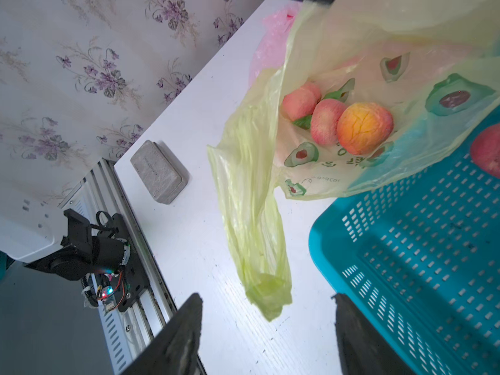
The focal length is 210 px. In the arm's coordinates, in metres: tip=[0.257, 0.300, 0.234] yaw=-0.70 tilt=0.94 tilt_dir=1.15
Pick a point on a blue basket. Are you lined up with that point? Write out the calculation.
Blue basket: pixel (449, 259)
Spot straight below the gripper: (284, 303)
Offset right in the picture ≈ 0.152 m
Offset up in the picture ≈ 0.039 m
Picture right, in the arm's axes = (cos(yaw), sin(yaw)) = (cos(-0.70), sin(-0.70)) = (0.765, -0.644)
Picture up, in the arm's axes = (-sin(yaw), cos(yaw)) = (0.644, 0.765)
Move = offset right × picture right + offset up × picture up = 0.152 × (0.765, -0.644) + 0.039 × (0.644, 0.765) = (0.141, -0.068) m
New position = tip + move = (0.257, 0.300) + (0.141, -0.068) = (0.398, 0.232) m
Distance to move = √(0.141² + (-0.068)²) = 0.157 m
Lined up (within 0.02 m)? 0.157 ≥ 0.02, so no
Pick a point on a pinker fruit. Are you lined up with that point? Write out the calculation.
Pinker fruit: pixel (327, 124)
Spot straight below the gripper: (284, 303)
Offset right in the picture ≈ 0.035 m
Offset up in the picture ≈ 0.201 m
Picture right, in the arm's axes = (cos(yaw), sin(yaw)) = (cos(-0.70), sin(-0.70)) = (0.765, -0.644)
Picture up, in the arm's axes = (-sin(yaw), cos(yaw)) = (0.644, 0.765)
Move = offset right × picture right + offset up × picture up = 0.035 × (0.765, -0.644) + 0.201 × (0.644, 0.765) = (0.156, 0.131) m
New position = tip + move = (0.257, 0.300) + (0.156, 0.131) = (0.413, 0.431) m
Distance to move = √(0.156² + 0.131²) = 0.204 m
Lined up (within 0.02 m)? 0.204 ≥ 0.02, so no
